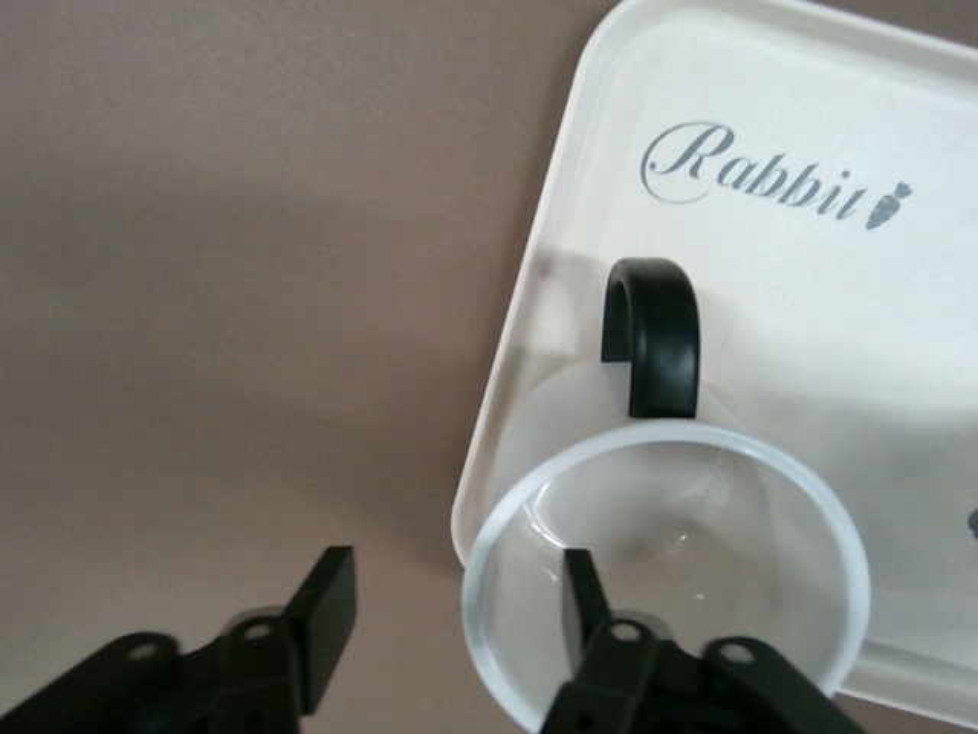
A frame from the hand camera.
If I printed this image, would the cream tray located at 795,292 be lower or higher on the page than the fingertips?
Higher.
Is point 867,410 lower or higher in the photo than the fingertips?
Higher.
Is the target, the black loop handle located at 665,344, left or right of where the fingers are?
Right.
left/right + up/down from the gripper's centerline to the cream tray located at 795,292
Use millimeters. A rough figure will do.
114 millimetres to the right and 86 millimetres up.
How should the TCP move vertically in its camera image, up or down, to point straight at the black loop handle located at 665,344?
Up.
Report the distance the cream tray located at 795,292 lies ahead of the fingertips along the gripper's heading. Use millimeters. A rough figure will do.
Around 47 millimetres.
